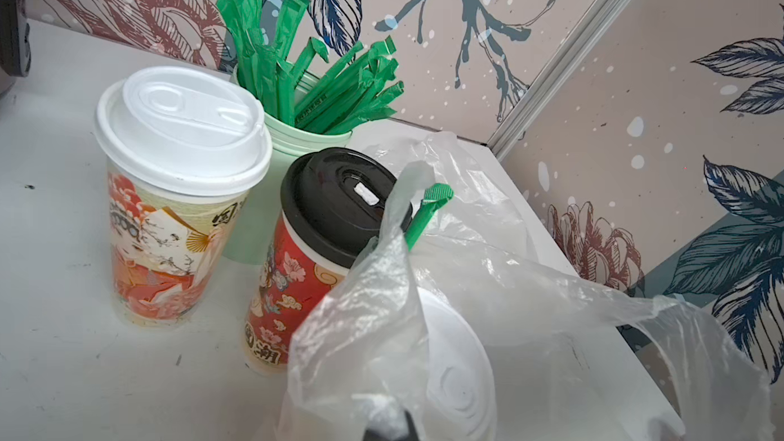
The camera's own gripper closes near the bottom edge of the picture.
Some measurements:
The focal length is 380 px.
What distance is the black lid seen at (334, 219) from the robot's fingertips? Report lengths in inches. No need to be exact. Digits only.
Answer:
5
